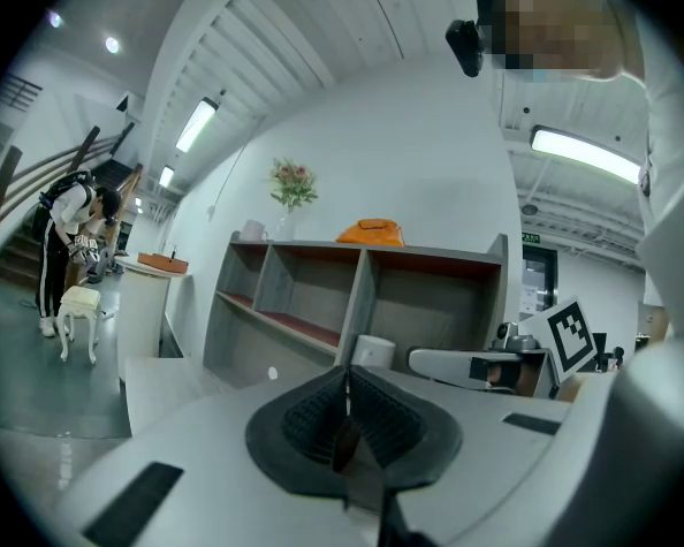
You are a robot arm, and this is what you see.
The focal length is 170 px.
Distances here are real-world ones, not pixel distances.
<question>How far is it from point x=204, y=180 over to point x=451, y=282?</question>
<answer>approximately 334.2cm</answer>
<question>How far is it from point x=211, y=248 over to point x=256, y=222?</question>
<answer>approximately 84.9cm</answer>
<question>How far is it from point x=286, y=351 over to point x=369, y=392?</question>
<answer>approximately 54.3cm</answer>
